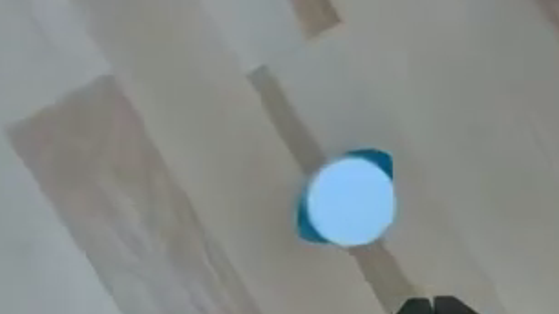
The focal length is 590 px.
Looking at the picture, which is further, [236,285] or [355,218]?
[236,285]

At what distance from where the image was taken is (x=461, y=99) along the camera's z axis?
0.237m

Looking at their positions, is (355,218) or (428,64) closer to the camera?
(355,218)

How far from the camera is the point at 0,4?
24.7cm

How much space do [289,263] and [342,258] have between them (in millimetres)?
22

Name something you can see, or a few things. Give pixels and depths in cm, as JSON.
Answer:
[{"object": "white cap", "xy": [346, 201], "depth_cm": 15.0}]

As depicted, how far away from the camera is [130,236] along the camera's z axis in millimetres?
243

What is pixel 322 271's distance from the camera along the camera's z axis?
0.784ft

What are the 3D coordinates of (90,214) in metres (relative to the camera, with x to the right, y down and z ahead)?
(-0.072, 0.023, 0.244)

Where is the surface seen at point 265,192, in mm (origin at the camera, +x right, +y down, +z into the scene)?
(-5, 15, 241)

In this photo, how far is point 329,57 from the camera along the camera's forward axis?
24.0 cm

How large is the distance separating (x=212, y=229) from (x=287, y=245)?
1.19 inches

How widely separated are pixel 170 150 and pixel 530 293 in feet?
0.522

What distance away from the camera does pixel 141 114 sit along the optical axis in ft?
0.800

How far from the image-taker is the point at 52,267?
0.803ft

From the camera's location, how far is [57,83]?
0.246m

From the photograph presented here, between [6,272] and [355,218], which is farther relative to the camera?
[6,272]

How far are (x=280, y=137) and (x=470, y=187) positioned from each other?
80 millimetres
